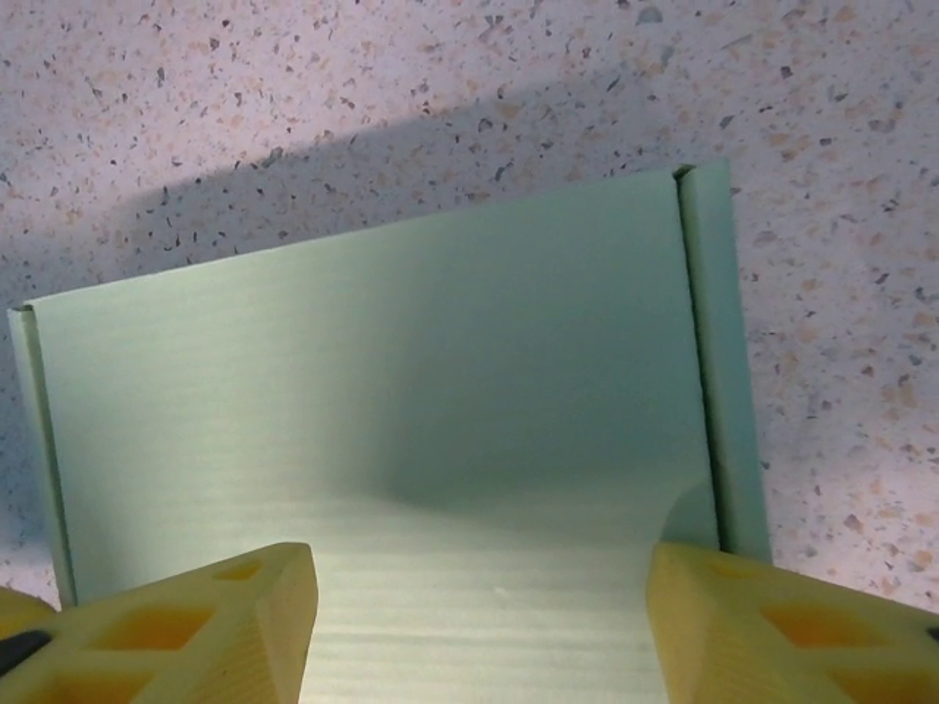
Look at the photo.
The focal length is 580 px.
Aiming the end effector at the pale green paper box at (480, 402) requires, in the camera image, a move up.
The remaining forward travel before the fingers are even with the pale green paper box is 20 mm.
